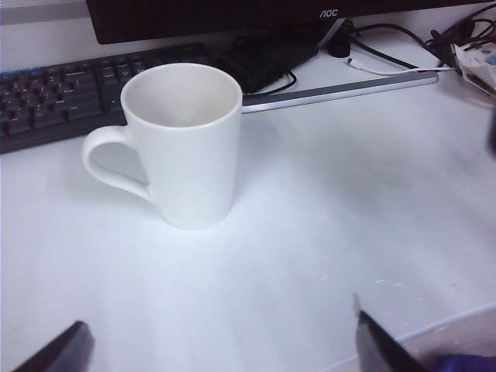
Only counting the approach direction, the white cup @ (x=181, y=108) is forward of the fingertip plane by 9 in.
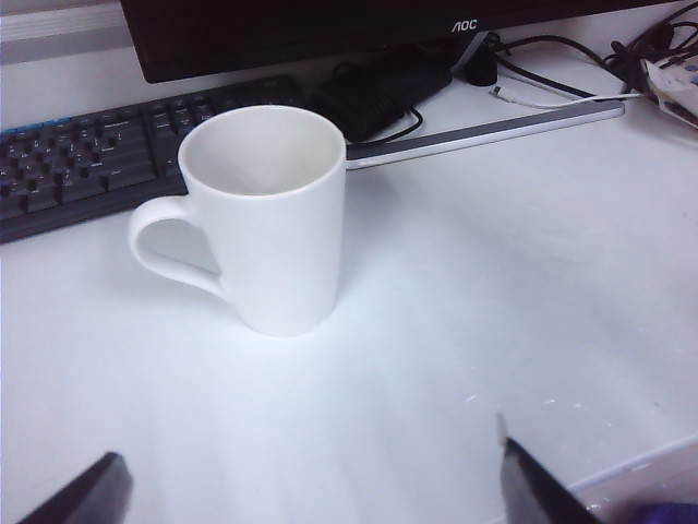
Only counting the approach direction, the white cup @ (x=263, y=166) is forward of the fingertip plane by 9 in.
